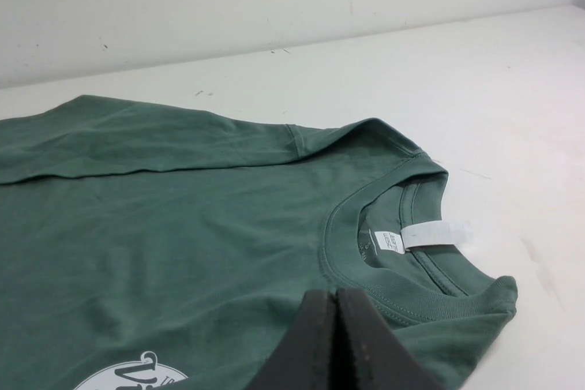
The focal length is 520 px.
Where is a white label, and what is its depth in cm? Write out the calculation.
Pixel: (431, 233)
Opposite edges: (401, 237), (471, 229)
Size in pixels = sqrt((471 - 401)^2 + (237 - 229)^2) = 70 px
Actual size ≈ 4.9 cm
Depth = focal length * actual size / size in pixels = 520 * 4.9 / 70 = 36.4 cm
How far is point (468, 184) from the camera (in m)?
0.41
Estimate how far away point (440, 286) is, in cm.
32.2
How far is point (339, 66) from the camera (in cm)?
65.9
